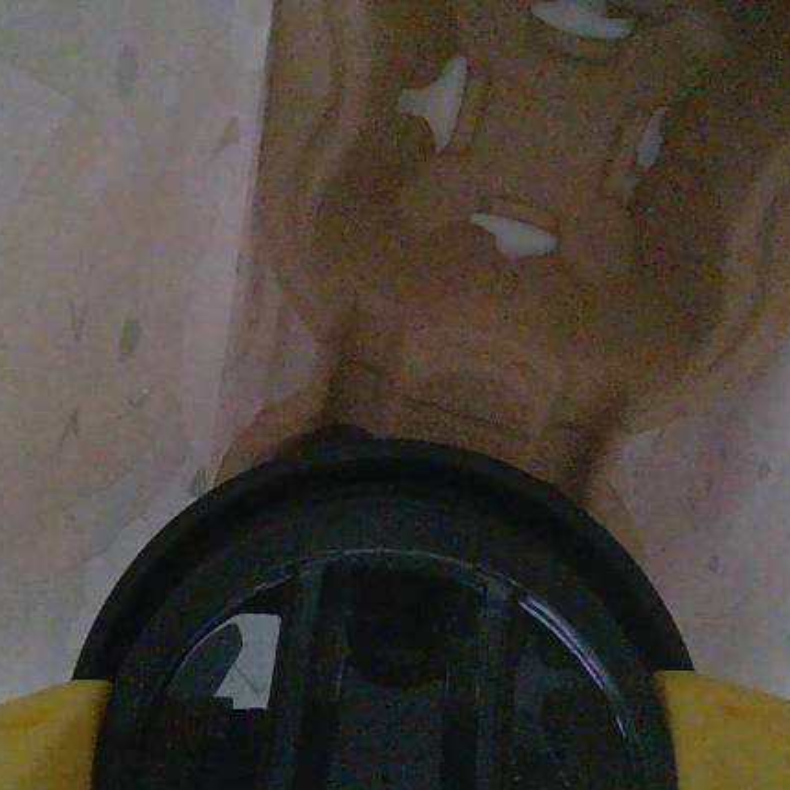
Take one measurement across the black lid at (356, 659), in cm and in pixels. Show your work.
Actual size: about 7.7 cm
Opposite edges: (79, 661), (686, 657)
Size in pixels = sqrt((686 - 79)^2 + (661 - 657)^2) = 607 px
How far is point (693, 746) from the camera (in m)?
0.078
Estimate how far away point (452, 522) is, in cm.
8.5
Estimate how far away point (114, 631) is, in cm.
8.9
